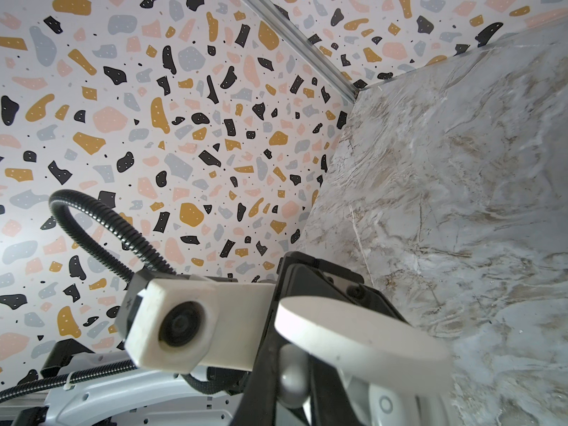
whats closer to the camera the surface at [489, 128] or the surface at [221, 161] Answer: surface at [489, 128]
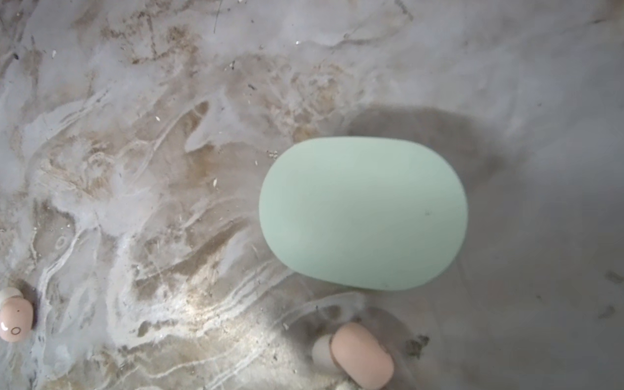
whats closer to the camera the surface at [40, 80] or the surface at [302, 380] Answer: surface at [302, 380]
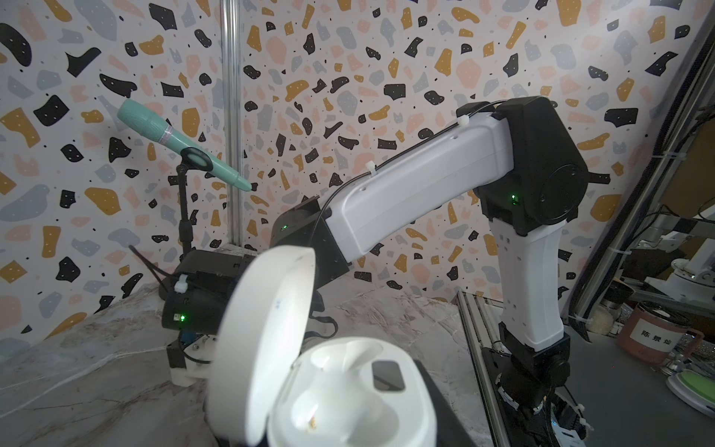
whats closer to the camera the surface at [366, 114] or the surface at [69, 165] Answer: surface at [69, 165]
